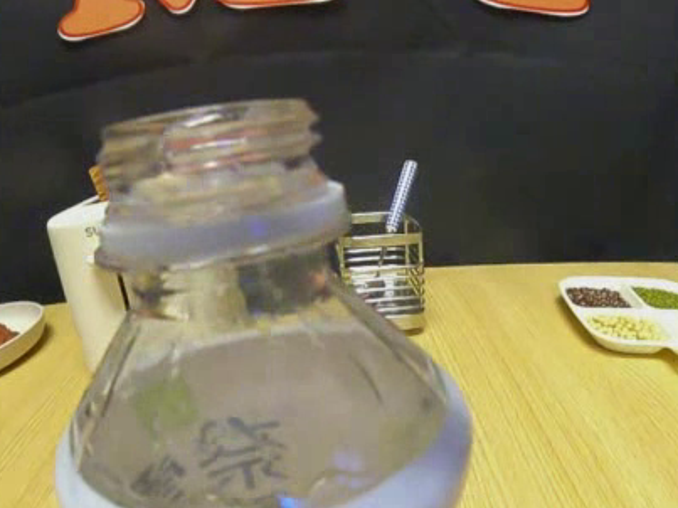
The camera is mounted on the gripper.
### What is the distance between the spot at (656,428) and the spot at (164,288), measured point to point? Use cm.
31.4 cm

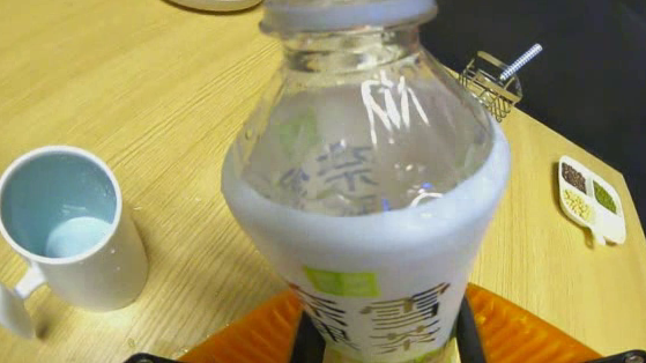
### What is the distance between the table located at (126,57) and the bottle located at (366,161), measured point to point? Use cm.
41.2 cm

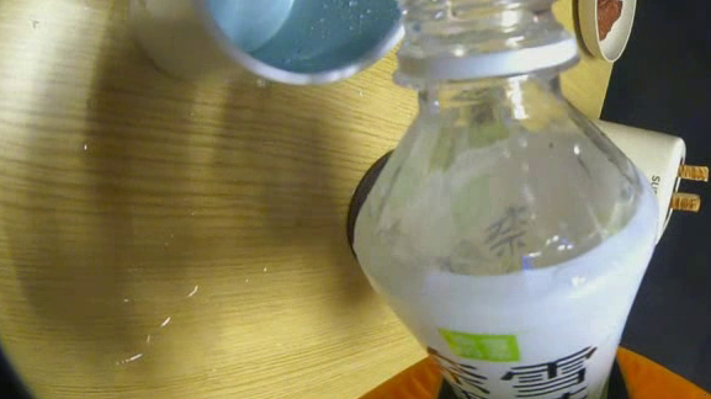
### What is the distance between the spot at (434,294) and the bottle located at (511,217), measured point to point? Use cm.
2.1 cm

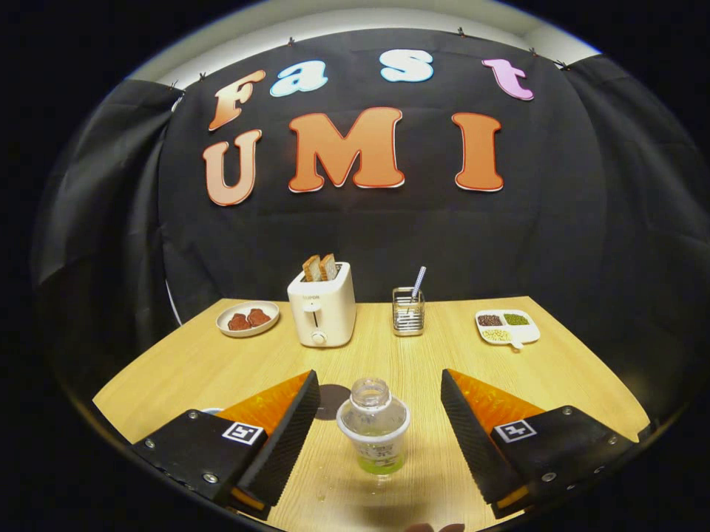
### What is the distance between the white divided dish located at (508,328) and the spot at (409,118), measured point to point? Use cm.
69.5 cm

